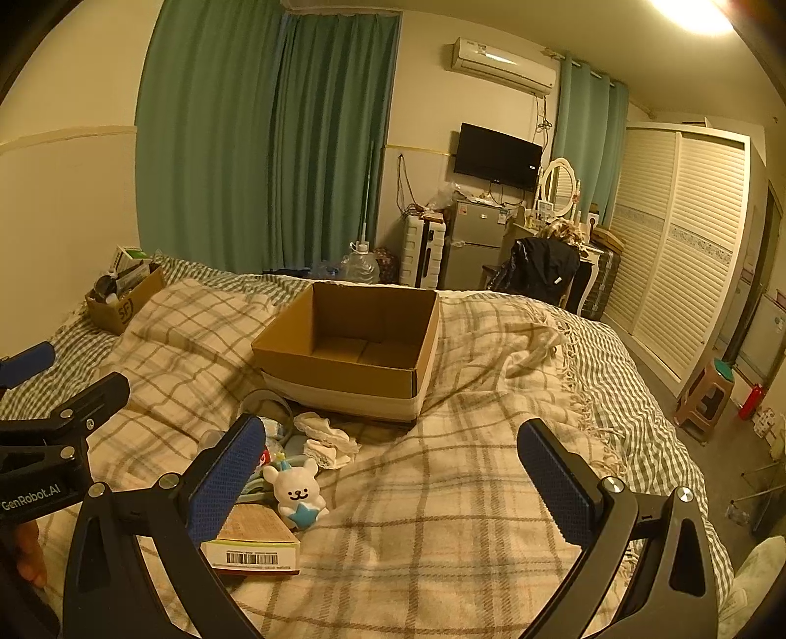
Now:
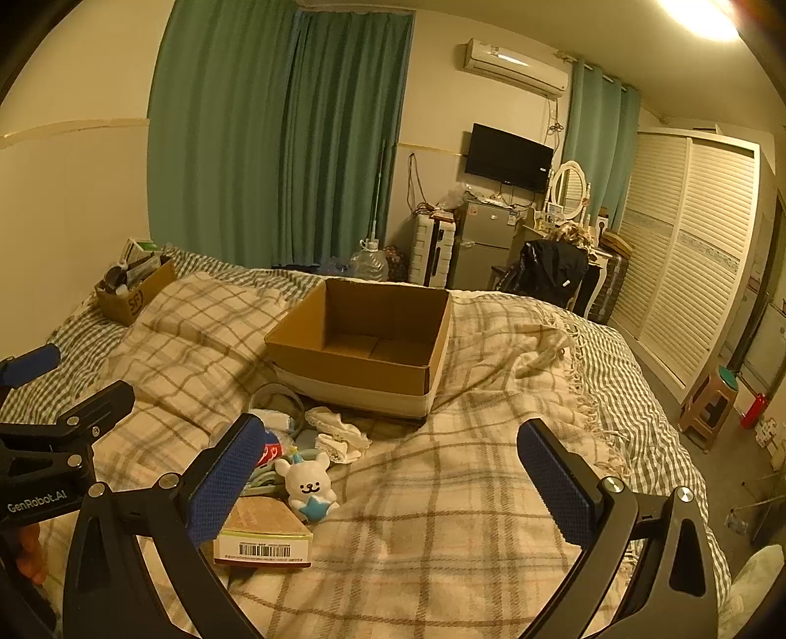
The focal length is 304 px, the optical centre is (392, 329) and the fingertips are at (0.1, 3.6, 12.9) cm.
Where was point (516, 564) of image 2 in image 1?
[507, 569]
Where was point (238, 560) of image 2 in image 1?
[226, 568]
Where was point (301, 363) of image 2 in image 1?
[289, 368]
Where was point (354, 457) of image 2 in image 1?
[343, 462]
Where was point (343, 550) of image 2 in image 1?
[331, 557]
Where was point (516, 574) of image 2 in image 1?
[507, 580]
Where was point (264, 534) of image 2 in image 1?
[251, 542]
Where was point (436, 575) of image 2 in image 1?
[425, 582]
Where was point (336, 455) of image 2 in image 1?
[325, 461]
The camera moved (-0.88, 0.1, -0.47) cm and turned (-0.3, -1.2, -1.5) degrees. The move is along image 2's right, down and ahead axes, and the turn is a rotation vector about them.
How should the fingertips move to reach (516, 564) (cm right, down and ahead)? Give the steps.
Same point in image 1: (507, 569)
Lens distortion: too large to triangulate
Depth ≈ 14.8 cm
Right of the camera ≈ 8.5 cm
Down from the camera ≈ 16.0 cm
From the fingertips = (right, down, depth) − fingertips = (8.5, 16.0, 14.8) − (0.1, 3.6, 12.9) = (8.4, 12.4, 1.9) cm
Between the fingers? no
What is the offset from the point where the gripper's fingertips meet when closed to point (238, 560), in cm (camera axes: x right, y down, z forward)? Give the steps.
Same point in image 1: (226, 568)
Lens distortion: too large to triangulate
Depth ≈ 14.5 cm
Right of the camera ≈ -10.8 cm
Down from the camera ≈ 16.1 cm
From the fingertips = (right, down, depth) − fingertips = (-10.8, 16.1, 14.5) − (0.1, 3.6, 12.9) = (-10.9, 12.5, 1.6) cm
Between the fingers? no
